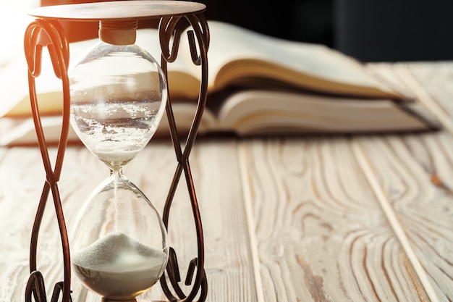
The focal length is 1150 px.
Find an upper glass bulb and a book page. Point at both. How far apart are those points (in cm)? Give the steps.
Upper glass bulb: pixel (116, 95), depth ≈ 50.9 cm
Book page: pixel (283, 56), depth ≈ 104.7 cm
Gap in the image plane ≈ 11.8 cm
Depth gap = 104.7 − 50.9 = 53.8 cm
Distance = √(gap in the image plane² + depth gap²) = √(11.8² + 53.8²) = 55.1 cm
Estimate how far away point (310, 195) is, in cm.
79.4
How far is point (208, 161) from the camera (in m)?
0.878
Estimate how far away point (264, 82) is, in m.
0.980
